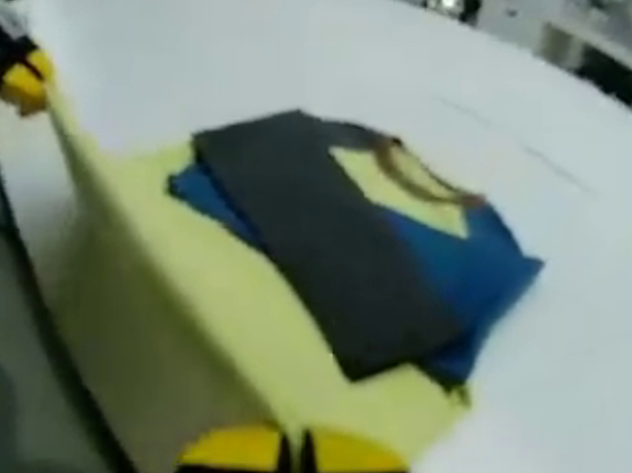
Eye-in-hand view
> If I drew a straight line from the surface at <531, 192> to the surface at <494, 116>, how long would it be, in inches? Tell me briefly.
approx 7.7 inches
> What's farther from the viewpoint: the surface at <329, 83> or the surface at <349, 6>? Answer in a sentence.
The surface at <349, 6> is further.
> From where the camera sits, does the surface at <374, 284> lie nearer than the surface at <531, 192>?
Yes
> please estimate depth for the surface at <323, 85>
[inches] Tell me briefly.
About 22.2 inches from the camera.
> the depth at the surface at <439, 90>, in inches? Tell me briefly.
24.3 inches from the camera.
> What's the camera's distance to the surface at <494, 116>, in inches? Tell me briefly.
About 22.8 inches from the camera.
